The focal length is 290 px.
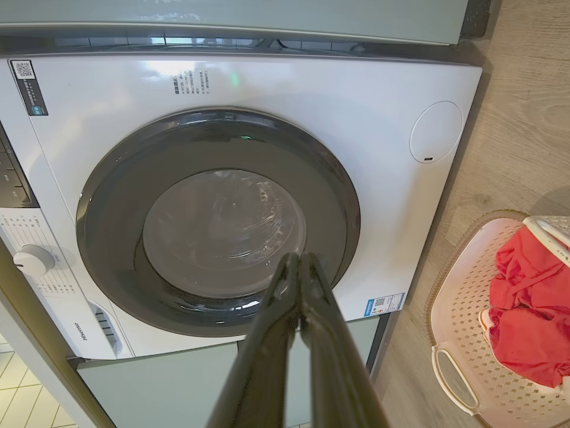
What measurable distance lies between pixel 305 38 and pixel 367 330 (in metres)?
0.755

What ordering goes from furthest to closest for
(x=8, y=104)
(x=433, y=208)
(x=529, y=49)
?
1. (x=433, y=208)
2. (x=529, y=49)
3. (x=8, y=104)

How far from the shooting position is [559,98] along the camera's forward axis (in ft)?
1.314

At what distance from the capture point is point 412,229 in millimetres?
650

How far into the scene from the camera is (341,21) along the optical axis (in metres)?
0.429

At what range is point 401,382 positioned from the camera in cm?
89.5

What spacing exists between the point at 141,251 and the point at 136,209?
0.093 meters

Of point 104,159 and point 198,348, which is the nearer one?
point 104,159

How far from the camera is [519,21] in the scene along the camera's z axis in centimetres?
44.7

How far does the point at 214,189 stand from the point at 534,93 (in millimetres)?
545

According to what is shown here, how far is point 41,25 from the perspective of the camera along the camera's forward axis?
1.198 feet

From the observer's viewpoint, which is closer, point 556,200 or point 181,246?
point 556,200

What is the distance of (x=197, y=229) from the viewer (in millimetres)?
554

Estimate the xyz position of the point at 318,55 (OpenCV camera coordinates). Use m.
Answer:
(0.051, -0.240, 0.441)

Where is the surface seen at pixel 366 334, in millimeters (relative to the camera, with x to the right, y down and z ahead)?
(239, 353, 851)

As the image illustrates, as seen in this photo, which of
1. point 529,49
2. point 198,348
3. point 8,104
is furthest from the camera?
point 198,348

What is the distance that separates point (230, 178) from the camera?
0.510 m

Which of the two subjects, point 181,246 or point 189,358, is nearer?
point 181,246

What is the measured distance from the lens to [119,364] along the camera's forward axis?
2.222 feet

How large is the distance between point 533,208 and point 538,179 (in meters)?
0.047

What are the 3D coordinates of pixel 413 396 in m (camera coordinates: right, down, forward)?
(0.375, 0.533, 0.835)

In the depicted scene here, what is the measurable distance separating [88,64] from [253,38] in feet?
0.735

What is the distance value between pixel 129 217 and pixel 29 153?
16.0 centimetres
